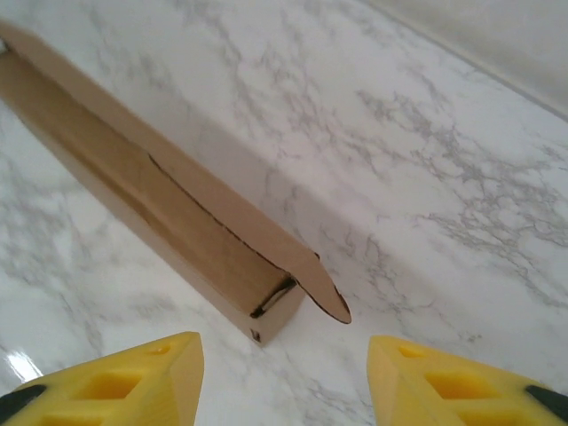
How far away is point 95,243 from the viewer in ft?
1.192

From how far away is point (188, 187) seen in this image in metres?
0.198

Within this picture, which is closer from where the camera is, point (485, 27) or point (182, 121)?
point (182, 121)

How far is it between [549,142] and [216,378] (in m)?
0.506

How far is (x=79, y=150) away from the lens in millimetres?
225

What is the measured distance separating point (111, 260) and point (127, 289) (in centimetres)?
3.7

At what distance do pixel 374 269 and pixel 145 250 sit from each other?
24.0 cm

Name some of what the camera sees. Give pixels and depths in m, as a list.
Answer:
- paper box (160, 195): 0.205 m

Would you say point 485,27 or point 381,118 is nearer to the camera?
point 381,118

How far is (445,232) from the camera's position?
39.4cm

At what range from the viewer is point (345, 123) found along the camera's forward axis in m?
0.455

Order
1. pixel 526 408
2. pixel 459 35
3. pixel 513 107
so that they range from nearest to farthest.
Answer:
pixel 526 408
pixel 513 107
pixel 459 35

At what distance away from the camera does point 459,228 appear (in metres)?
0.397

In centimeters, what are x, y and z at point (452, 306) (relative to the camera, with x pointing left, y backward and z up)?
(-17.3, -35.7, -9.3)

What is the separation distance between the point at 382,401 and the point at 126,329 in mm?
307

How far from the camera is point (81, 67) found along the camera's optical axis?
1.544ft

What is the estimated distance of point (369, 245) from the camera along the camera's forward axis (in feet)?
1.253

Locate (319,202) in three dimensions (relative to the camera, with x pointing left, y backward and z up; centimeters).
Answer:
(-4.0, -40.1, 1.5)
